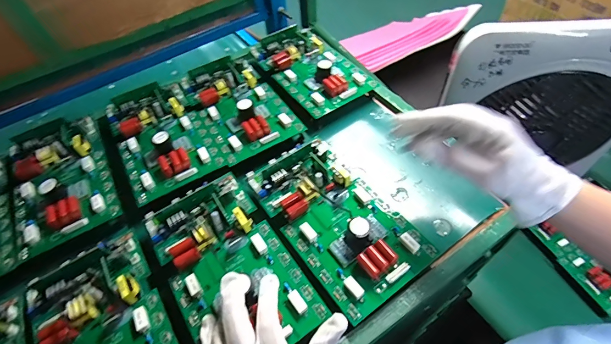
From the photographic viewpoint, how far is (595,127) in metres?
0.65

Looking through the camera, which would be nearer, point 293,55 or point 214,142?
point 214,142

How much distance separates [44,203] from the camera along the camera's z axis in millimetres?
439

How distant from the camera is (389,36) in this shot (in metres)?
1.26

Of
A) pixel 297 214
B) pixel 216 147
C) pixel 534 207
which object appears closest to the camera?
pixel 534 207

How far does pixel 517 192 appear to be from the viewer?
12.22 inches

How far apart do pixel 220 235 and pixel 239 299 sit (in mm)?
103

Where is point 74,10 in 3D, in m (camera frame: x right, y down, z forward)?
(-0.311, -0.218, 0.459)

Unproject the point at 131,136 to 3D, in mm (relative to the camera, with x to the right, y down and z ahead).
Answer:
(-262, -53, 512)

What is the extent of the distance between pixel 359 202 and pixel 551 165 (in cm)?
19.7

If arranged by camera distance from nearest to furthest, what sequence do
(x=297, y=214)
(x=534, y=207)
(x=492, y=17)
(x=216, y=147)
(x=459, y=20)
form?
(x=534, y=207)
(x=297, y=214)
(x=216, y=147)
(x=459, y=20)
(x=492, y=17)

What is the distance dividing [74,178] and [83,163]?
1.03 inches

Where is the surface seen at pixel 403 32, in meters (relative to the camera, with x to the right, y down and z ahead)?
(0.347, -0.498, 1.214)

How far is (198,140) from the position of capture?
0.51 metres

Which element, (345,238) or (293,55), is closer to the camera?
(345,238)

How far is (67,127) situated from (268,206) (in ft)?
1.13

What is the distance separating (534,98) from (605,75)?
0.10m

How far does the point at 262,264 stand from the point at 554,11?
3.830ft

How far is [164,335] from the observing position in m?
0.34

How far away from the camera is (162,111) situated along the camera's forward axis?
21.33 inches

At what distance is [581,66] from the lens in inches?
22.14

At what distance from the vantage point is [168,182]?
46.7 centimetres

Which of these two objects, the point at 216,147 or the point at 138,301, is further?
the point at 216,147
